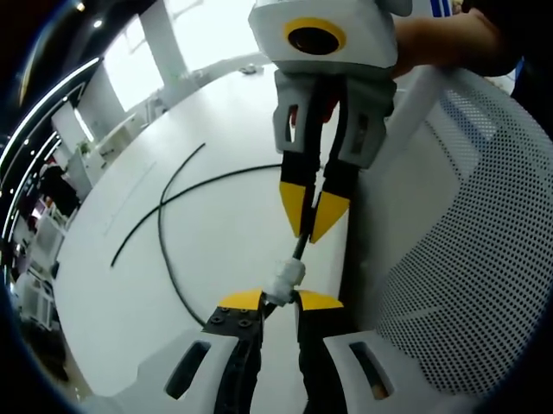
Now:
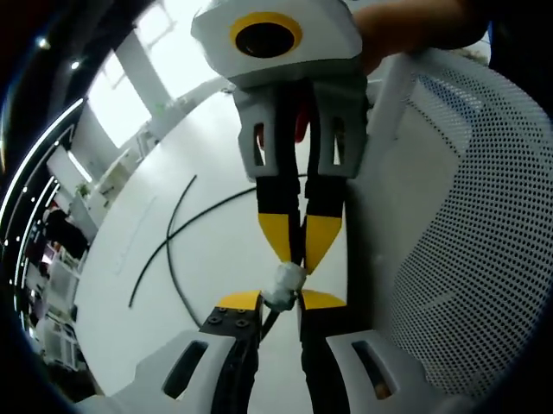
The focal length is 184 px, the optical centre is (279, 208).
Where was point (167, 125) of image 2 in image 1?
[178, 95]
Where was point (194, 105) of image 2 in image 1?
[209, 80]
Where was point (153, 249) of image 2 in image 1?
[144, 213]
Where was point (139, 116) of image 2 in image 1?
[152, 83]
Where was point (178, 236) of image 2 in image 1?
[172, 203]
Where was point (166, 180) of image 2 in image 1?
[169, 148]
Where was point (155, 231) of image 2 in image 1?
[148, 196]
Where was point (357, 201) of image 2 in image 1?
[361, 197]
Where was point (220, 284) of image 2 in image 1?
[208, 257]
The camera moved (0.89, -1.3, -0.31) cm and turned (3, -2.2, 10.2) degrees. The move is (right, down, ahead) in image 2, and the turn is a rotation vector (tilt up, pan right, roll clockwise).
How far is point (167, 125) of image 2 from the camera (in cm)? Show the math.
Same point in image 1: (178, 95)
Lens distortion: too large to triangulate
Depth ≈ 121.6 cm
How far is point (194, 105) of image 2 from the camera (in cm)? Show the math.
Same point in image 1: (209, 80)
Lens distortion: too large to triangulate
Depth ≈ 211.4 cm
